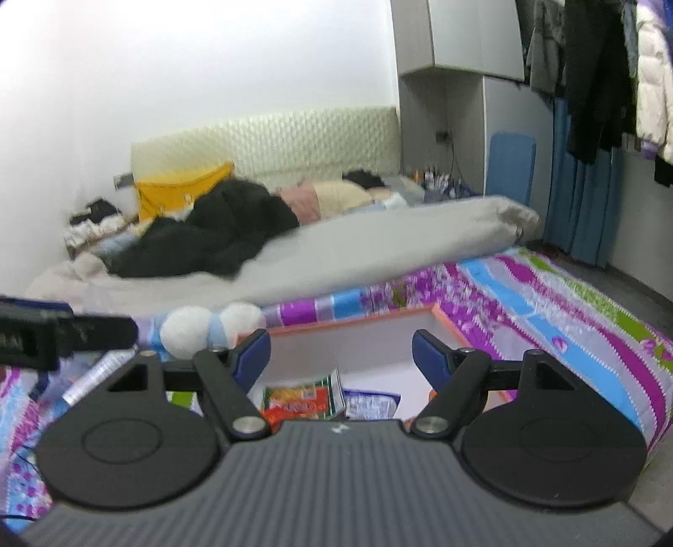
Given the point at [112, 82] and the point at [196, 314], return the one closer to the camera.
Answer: the point at [196, 314]
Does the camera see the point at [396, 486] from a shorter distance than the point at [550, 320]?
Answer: yes
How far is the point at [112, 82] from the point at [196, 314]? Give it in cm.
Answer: roughly 206.1 centimetres
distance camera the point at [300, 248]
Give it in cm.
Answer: roughly 94.1 centimetres
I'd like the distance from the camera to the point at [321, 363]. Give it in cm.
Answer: roughly 51.6 centimetres
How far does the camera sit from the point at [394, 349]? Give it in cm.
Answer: roughly 52.6 centimetres
